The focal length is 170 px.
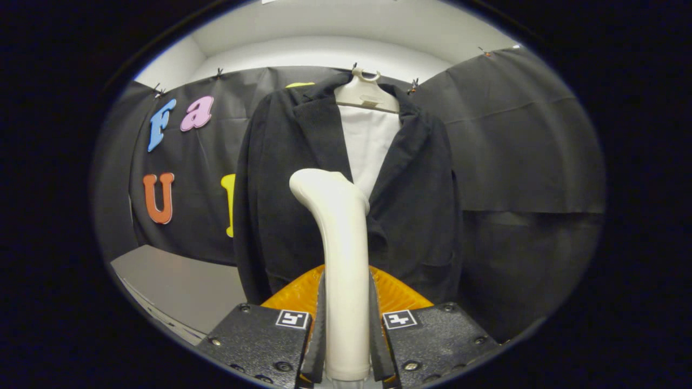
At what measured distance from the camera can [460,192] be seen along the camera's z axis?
55.5cm

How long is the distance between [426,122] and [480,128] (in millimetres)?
370

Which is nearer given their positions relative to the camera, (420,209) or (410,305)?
(410,305)

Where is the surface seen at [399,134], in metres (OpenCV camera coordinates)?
(0.079, -0.118, 0.263)

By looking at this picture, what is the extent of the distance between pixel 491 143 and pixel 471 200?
9.70 inches

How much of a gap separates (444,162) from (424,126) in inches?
3.58

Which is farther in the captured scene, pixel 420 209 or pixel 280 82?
pixel 280 82

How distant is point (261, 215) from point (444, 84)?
3.051ft

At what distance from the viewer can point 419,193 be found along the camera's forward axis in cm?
27.7

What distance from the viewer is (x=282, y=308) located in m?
0.069

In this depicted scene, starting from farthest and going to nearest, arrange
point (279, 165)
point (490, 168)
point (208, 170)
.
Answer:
point (208, 170) → point (490, 168) → point (279, 165)

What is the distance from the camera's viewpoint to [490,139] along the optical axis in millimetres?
415

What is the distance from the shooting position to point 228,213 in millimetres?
615

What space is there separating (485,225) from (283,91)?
2.327 ft

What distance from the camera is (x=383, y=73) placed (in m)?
0.807

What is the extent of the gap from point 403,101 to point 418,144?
122 mm

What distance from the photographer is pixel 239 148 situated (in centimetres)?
60.8

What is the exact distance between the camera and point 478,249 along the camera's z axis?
47.0cm

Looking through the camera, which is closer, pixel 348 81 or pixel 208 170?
pixel 348 81

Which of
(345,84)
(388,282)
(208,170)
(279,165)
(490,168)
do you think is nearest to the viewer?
(388,282)

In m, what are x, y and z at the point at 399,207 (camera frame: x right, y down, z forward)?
(0.077, 0.018, 0.267)

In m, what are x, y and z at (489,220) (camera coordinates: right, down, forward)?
(0.467, 0.090, 0.442)

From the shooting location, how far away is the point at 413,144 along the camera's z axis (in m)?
0.266
